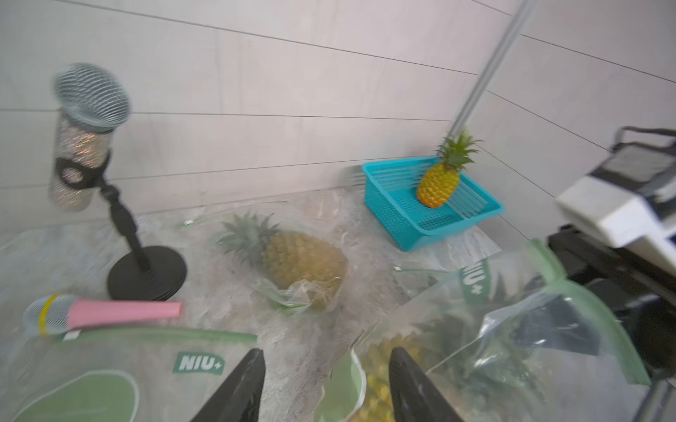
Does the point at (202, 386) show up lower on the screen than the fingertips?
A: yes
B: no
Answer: A
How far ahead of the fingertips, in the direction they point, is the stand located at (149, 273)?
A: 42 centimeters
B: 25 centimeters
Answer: B
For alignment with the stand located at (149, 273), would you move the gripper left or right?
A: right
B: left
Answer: B
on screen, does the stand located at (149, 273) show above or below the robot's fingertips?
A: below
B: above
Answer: B
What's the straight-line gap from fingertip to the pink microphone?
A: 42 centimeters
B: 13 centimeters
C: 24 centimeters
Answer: A
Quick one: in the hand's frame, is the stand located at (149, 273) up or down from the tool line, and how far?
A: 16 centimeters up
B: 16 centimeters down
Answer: B
